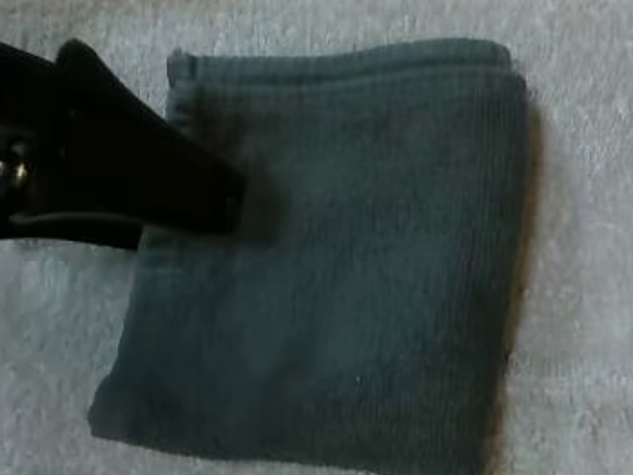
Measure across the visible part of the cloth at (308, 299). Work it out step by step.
Physical span ≈ 15.5 cm
Edges: (285, 459), (345, 55)
Span in the image = sqrt((345 - 285)^2 + (459 - 55)^2) = 408 px
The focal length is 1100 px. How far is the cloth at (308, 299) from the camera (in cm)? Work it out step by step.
Depth = focal length * physical span / span in the image = 1100 * 15.5 / 408 = 41.8 cm
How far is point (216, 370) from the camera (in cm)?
41.7
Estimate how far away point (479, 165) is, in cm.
40.4
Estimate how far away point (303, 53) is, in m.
0.437
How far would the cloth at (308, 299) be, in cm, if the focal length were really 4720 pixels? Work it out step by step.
Depth = focal length * physical span / span in the image = 4720 * 15.5 / 408 = 179.3 cm
